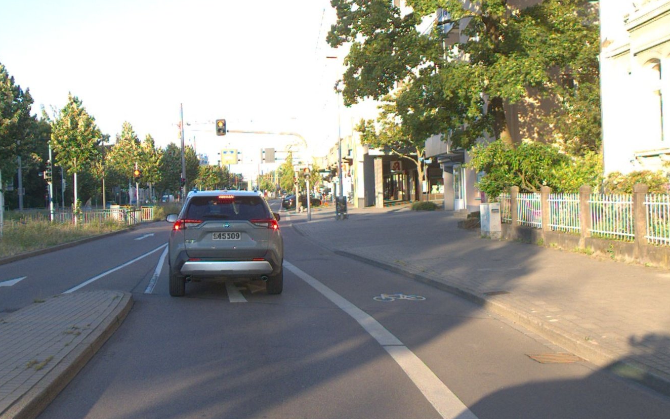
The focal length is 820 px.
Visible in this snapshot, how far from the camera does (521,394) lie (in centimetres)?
661

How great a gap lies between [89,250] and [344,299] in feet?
49.9

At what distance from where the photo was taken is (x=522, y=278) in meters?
13.5

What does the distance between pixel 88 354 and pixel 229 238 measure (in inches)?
184

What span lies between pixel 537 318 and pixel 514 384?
9.81ft

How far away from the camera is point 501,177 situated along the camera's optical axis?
80.1 feet

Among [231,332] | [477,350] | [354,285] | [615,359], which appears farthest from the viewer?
[354,285]

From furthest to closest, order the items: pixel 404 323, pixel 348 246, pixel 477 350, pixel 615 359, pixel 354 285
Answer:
pixel 348 246 > pixel 354 285 > pixel 404 323 > pixel 477 350 > pixel 615 359

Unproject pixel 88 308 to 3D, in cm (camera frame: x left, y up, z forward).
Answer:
(329, -126, 1077)

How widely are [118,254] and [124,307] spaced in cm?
1325

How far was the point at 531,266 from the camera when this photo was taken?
15.2 m

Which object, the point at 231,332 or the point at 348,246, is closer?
the point at 231,332

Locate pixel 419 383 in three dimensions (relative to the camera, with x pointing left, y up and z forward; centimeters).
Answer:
(-72, -141, 704)

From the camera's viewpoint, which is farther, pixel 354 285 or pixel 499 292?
pixel 354 285

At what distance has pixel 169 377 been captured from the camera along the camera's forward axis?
7124mm

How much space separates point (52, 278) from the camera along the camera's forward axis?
53.9 ft

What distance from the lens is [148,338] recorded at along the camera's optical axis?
9138 mm

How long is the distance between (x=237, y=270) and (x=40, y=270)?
808 cm

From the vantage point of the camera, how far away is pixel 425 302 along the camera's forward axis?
12038mm

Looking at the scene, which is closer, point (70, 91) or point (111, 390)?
point (111, 390)

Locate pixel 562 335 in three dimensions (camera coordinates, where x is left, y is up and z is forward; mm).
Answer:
(-2472, -1302, 9058)

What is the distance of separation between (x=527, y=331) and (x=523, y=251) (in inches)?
345

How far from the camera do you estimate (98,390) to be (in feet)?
21.6
